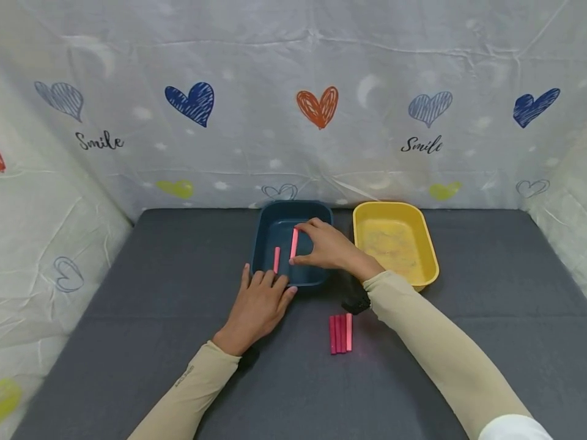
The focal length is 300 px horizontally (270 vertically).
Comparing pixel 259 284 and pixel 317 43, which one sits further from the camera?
pixel 259 284

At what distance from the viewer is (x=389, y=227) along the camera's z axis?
70.6cm

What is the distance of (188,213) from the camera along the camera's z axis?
80.7cm

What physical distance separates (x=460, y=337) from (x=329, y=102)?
454 mm

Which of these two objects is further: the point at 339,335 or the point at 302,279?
the point at 302,279

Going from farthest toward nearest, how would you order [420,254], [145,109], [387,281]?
[420,254]
[145,109]
[387,281]

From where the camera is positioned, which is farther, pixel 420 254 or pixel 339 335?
pixel 420 254

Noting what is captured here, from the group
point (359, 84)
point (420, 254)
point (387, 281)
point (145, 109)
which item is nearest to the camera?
point (387, 281)

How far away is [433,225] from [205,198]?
0.562 meters

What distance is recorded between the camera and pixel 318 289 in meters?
0.592

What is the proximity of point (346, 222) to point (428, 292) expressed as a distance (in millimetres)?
256

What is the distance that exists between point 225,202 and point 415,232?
18.18 inches

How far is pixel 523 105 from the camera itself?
0.507m

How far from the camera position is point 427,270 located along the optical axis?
0.596 m

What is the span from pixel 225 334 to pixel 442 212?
1.981ft

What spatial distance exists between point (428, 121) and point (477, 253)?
358 mm

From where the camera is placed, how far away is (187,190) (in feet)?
2.367

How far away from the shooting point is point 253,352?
1.751 feet

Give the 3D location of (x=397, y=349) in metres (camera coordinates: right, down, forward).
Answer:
(0.185, 0.257, 0.517)

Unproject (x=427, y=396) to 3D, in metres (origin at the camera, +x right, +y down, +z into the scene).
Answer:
(0.218, 0.322, 0.467)

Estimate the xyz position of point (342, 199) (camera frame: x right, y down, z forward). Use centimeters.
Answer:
(11.8, -5.6, 71.0)

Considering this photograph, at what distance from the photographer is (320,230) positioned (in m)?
0.542

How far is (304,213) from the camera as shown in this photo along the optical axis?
2.363 feet
